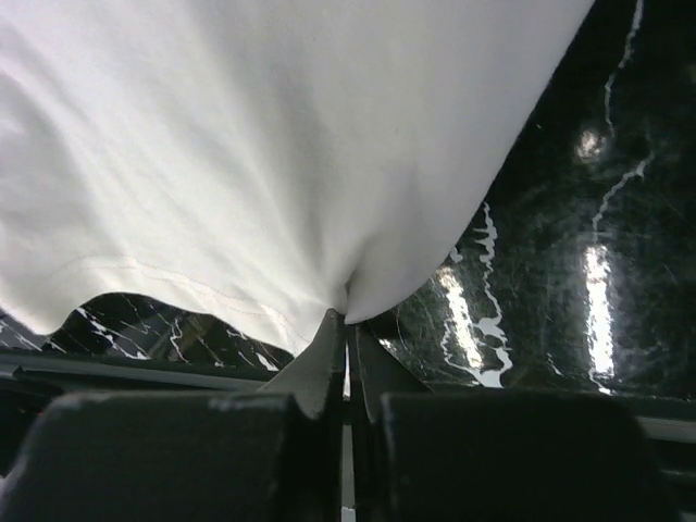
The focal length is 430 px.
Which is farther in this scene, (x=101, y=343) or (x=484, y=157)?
(x=101, y=343)

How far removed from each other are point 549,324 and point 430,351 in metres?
0.045

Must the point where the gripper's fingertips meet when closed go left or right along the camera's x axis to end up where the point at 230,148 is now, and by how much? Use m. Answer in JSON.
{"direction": "left", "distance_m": 0.033}

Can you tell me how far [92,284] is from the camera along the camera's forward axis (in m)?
0.178

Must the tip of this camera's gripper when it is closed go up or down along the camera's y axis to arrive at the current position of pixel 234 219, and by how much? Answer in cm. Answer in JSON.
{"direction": "up", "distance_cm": 3.5}

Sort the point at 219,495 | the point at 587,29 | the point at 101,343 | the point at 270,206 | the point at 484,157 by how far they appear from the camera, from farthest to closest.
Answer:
the point at 101,343
the point at 270,206
the point at 484,157
the point at 587,29
the point at 219,495

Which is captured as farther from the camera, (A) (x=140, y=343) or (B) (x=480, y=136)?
(A) (x=140, y=343)

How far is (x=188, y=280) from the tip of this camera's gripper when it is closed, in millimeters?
71

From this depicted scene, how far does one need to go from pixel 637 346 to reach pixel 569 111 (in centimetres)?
7.6

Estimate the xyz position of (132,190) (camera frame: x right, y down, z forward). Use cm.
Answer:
(-7.7, -2.6, 14.8)

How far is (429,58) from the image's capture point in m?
0.087

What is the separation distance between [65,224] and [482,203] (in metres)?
0.148

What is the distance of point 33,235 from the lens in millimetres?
152

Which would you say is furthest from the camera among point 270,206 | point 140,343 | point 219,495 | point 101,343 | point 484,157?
point 101,343

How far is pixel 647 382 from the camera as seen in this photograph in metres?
0.131

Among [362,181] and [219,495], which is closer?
[219,495]

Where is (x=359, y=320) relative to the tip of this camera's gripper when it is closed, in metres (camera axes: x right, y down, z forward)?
(0.004, -0.001, -0.003)

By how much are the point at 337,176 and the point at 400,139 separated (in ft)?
0.071

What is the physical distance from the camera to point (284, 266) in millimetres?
147

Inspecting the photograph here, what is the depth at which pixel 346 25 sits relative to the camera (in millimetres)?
88

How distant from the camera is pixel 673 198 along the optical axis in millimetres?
92

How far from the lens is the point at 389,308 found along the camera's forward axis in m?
0.147

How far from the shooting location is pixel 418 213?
0.115 meters

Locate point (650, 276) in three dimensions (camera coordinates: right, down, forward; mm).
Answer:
(75, 3, 106)

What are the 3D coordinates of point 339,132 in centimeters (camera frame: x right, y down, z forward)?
(-0.3, -3.3, 10.7)

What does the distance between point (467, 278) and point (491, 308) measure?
0.045ft
